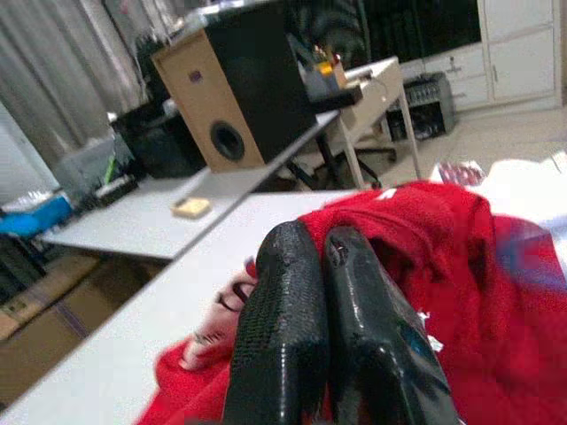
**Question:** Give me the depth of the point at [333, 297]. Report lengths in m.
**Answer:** Roughly 0.067 m from the viewpoint.

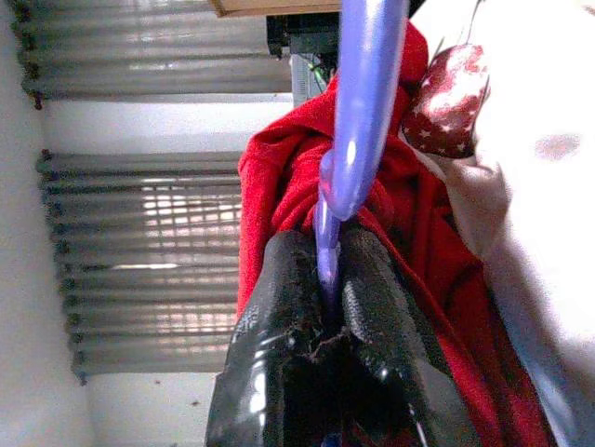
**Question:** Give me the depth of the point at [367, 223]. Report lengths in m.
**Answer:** Roughly 0.090 m from the viewpoint.

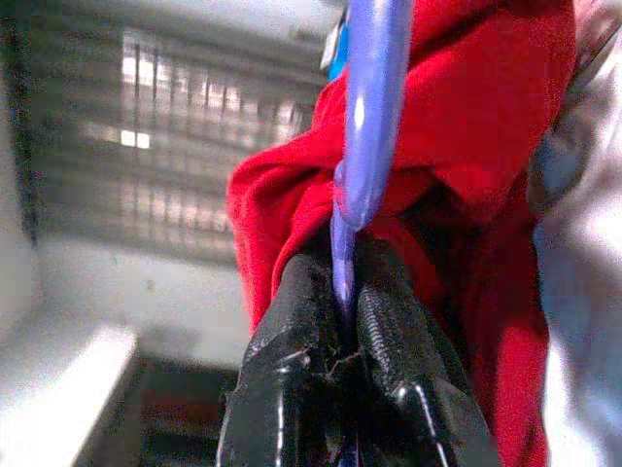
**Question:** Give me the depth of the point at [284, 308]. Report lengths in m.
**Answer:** Roughly 0.066 m from the viewpoint.

